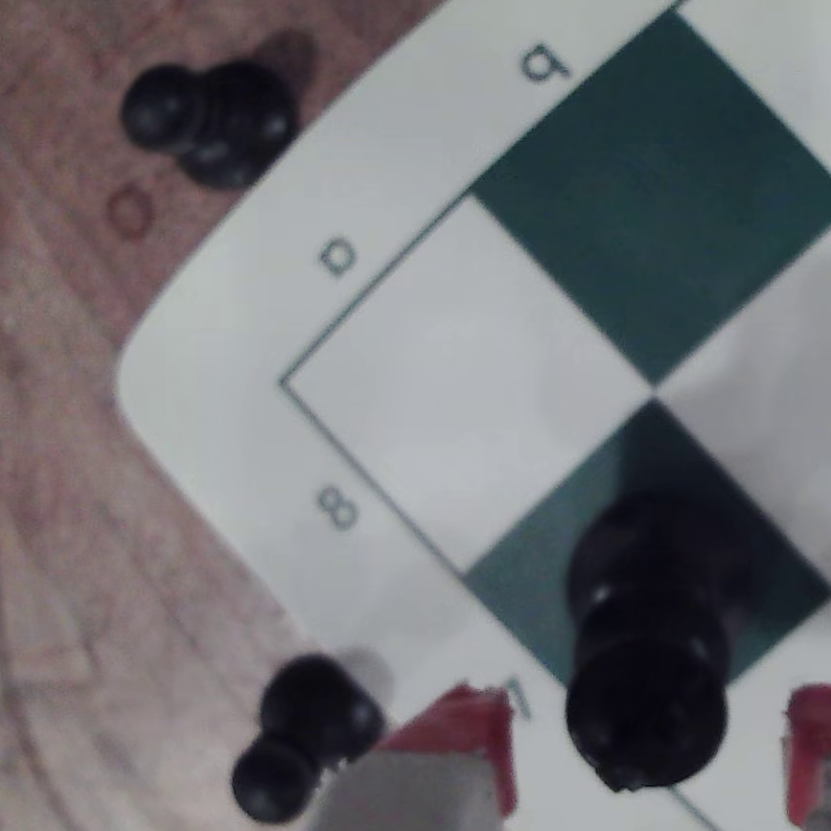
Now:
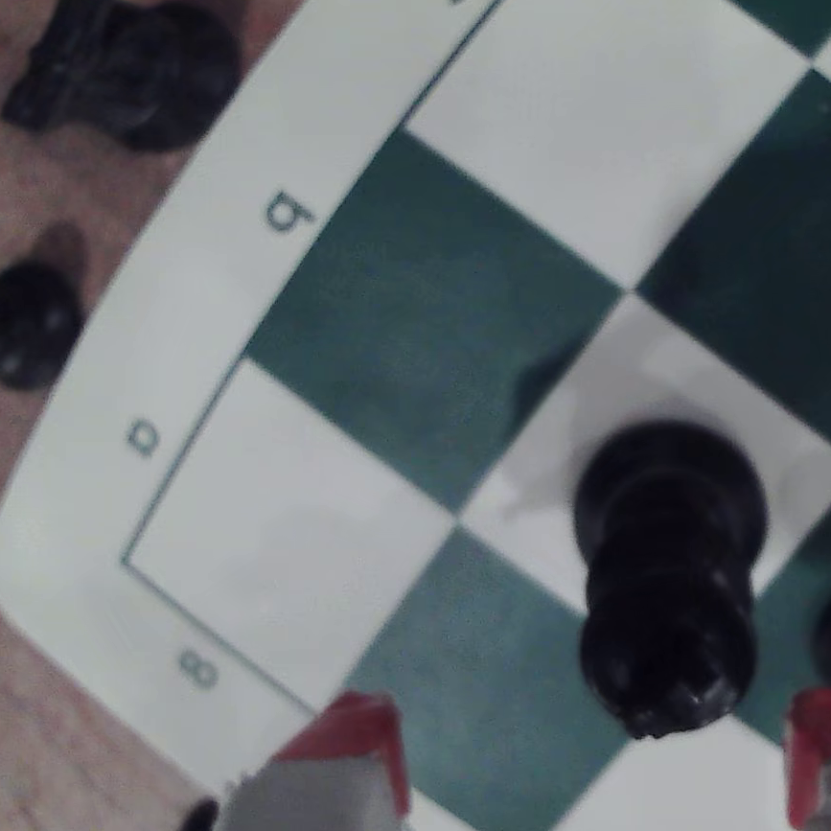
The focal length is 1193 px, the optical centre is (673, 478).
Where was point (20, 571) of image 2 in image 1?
[157, 377]
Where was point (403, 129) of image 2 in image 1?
[674, 12]
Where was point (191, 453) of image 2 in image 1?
[387, 280]
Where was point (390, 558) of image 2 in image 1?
[576, 419]
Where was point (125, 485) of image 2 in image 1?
[304, 302]
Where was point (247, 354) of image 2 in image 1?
[472, 191]
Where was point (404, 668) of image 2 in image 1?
[565, 538]
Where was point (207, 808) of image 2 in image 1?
[306, 660]
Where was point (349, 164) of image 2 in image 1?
[615, 32]
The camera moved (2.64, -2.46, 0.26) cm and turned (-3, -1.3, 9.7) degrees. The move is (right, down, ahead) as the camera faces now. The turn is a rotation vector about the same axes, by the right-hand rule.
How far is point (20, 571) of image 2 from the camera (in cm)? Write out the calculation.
In image 1: (157, 377)
Lens distortion: too large to triangulate
Estimated depth ≈ 15.4 cm
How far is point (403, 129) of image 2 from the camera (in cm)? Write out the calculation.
In image 1: (674, 12)
Lens distortion: too large to triangulate
Estimated depth ≈ 14.1 cm
